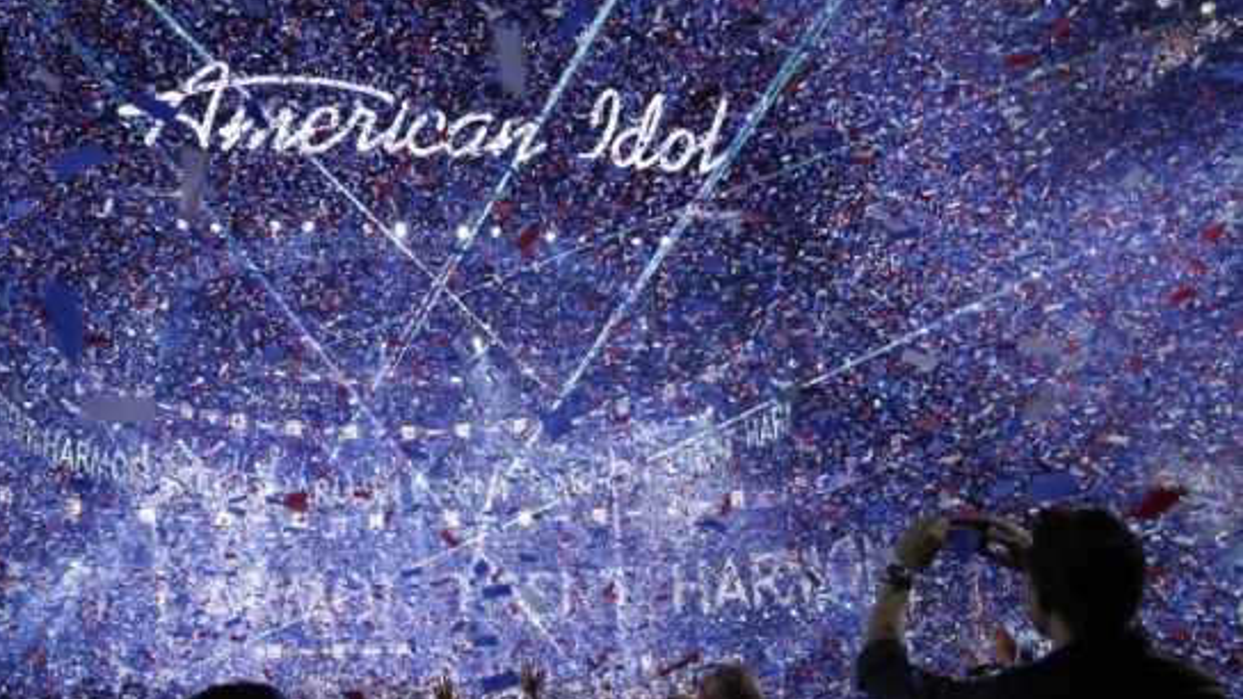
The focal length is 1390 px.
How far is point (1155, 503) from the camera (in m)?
5.162
